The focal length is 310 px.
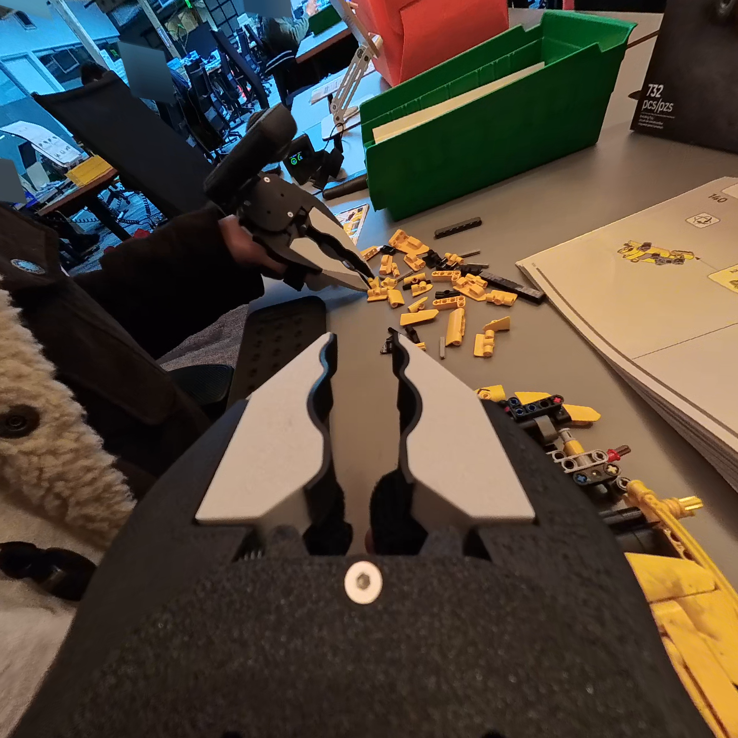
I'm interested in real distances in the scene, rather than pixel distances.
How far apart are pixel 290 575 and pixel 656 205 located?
413 mm

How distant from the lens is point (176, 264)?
32.8 cm

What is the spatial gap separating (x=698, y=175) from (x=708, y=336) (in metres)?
0.208

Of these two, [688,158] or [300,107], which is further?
[300,107]

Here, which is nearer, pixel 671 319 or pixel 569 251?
pixel 671 319

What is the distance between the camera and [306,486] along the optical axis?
0.069 m

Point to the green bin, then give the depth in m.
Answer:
(491,120), 0.348 m

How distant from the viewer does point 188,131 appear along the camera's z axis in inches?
128.28

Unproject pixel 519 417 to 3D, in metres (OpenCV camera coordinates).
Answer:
(0.095, 0.031, 0.196)

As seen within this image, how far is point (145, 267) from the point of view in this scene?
12.69 inches

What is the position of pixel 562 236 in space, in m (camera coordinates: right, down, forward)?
(0.194, -0.132, 0.310)

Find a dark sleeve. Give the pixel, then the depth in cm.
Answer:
[167,259], 32.5 cm

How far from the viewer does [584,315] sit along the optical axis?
0.247 m

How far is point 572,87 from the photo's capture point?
0.330 m

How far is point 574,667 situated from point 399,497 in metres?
0.180

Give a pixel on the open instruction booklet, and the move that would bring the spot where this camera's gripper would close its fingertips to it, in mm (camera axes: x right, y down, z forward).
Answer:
(639, 319), offset (200, -21, 76)

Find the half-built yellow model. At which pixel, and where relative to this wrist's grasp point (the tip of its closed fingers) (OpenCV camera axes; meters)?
(599, 479), offset (0.120, 0.073, 0.009)

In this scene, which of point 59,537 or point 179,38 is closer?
point 59,537

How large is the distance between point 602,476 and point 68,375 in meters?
0.284

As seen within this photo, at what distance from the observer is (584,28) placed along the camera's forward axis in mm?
361

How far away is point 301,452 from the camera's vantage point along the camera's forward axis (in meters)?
0.077
